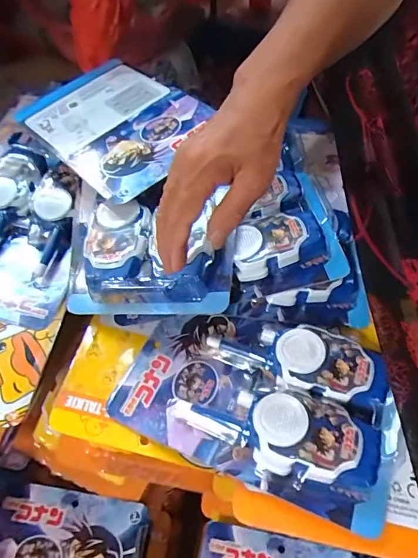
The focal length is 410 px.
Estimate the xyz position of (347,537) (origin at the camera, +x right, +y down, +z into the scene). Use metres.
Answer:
(0.108, 0.202, 0.317)

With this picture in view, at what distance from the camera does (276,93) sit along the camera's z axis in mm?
287

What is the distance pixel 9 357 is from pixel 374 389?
1.163 feet

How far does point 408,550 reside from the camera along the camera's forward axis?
1.030 ft

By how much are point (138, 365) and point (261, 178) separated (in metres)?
0.219

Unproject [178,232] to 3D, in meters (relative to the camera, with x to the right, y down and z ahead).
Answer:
(-0.022, -0.034, 0.297)

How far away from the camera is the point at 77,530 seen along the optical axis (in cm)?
45.2

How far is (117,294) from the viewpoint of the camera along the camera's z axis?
0.408m

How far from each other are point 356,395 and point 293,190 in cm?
22.7

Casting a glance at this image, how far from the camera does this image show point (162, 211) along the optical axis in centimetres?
30.8

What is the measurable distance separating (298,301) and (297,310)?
0.54 inches

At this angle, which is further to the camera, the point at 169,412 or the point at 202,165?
the point at 169,412

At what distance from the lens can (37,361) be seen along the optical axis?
41.6 centimetres

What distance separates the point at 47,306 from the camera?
17.94 inches

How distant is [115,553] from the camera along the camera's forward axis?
0.445m

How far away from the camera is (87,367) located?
39.0cm

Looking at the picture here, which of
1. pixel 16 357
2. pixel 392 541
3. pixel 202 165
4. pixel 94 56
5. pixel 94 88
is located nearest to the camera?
pixel 202 165

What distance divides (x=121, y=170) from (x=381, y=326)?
12.01 inches

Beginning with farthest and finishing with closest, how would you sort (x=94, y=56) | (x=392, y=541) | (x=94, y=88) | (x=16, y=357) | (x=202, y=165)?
(x=94, y=56)
(x=94, y=88)
(x=16, y=357)
(x=392, y=541)
(x=202, y=165)

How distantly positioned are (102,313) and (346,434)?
0.253 meters

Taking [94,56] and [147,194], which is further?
[94,56]

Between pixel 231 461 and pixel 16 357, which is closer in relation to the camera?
pixel 231 461

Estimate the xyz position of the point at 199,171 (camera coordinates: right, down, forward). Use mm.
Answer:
(-7, -74, 278)
